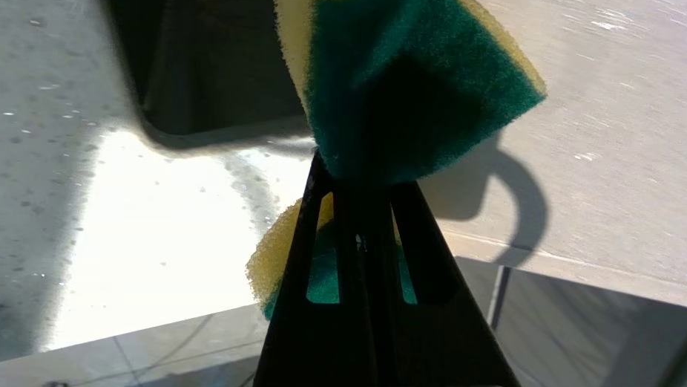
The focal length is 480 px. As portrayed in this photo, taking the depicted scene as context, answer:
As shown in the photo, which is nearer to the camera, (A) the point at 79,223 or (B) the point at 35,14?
(B) the point at 35,14

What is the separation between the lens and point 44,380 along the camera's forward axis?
1448 millimetres

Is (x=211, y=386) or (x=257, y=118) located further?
(x=211, y=386)

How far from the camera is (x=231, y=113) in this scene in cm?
21.5

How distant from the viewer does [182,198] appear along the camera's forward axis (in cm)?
20.5

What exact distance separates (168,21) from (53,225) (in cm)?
13.9

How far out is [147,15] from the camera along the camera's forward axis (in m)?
0.223

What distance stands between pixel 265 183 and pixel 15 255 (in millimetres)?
111

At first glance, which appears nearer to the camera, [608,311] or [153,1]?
[153,1]

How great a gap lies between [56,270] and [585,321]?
783mm

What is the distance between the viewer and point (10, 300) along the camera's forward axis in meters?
0.211

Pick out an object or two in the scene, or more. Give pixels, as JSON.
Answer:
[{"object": "sponge", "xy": [402, 71]}]

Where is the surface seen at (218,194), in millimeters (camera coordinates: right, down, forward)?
(-55, 1, 209)

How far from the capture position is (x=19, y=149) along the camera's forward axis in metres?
0.171

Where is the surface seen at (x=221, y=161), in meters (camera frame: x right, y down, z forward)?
(-0.051, -0.013, 0.200)

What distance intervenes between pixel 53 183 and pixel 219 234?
73mm

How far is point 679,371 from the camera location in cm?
60.8

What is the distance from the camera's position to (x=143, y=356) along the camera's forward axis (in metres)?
1.514
